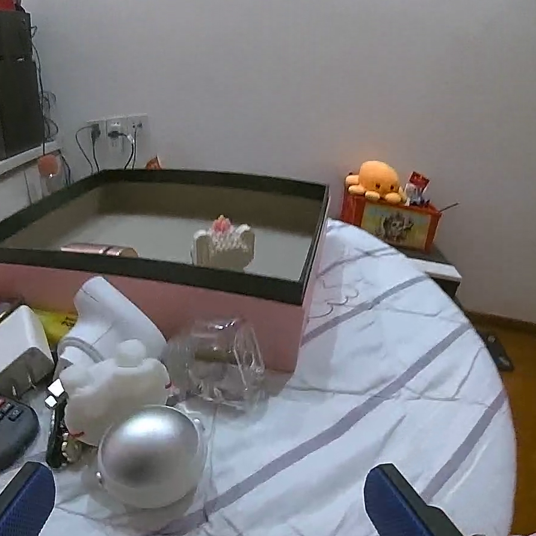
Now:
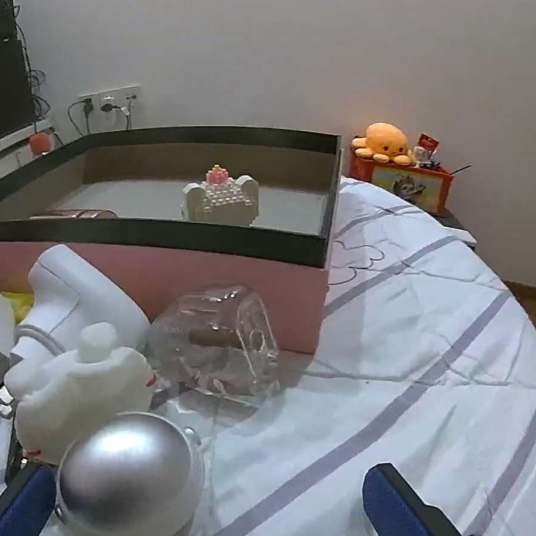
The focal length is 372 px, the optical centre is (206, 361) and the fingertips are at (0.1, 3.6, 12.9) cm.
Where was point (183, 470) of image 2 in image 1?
[193, 448]
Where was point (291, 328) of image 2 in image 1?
[275, 351]
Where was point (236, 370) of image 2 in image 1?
[232, 381]
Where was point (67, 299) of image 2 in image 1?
[104, 320]
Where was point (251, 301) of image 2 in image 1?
[245, 329]
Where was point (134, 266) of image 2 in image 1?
[155, 297]
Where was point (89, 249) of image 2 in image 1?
[119, 282]
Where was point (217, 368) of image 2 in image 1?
[217, 379]
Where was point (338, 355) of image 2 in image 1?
[312, 373]
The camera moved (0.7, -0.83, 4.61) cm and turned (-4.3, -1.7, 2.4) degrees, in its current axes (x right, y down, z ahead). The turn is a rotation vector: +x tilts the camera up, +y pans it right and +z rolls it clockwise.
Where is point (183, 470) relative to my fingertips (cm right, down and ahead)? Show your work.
In image 1: (193, 448)
Lens distortion: small
Corrected for the turn = (193, 448) rotated by (4.3, 1.7, -2.4) degrees = (207, 419)
Disparity in y = 419 - 470 = -51 px
Pixels from centre = 419 - 361 = 58 px
Depth = (focal length * move down - pixels from centre * move ahead) / disparity = (372 * (-0.83) - 58 * 4.61) / (-51) = (-308.76 - 267.38) / (-51) = -576.14 / (-51) = 11.3 cm
Right of the camera = (x - centre x) * depth / focal length = (183 - 206) * 11.3 / 372 = -0.7 cm
Down from the camera = (y - centre y) * depth / focal length = (470 - 361) * 11.3 / 372 = 3.3 cm
Offset = (right, down, depth) - fingertips = (-0.7, 3.3, 11.3) - (0.1, 3.6, 12.9) = (-0.8, -0.3, -1.6) cm
Between the fingers? yes
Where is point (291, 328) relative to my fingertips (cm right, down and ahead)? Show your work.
In image 1: (275, 351)
Lens distortion: small
Corrected for the turn = (275, 351) rotated by (4.3, 1.7, -2.4) degrees = (286, 320)
Disparity in y = 320 - 328 = -8 px, too small to triangulate
Depth by eye ~ 16.5 cm
Right of the camera = (x - centre x) * depth / focal length = (291 - 206) * 16.5 / 372 = 3.8 cm
Down from the camera = (y - centre y) * depth / focal length = (328 - 361) * 16.5 / 372 = -1.5 cm
Offset = (right, down, depth) - fingertips = (3.8, -1.5, 16.5) - (0.1, 3.6, 12.9) = (3.7, -5.1, 3.6) cm
Between the fingers? no
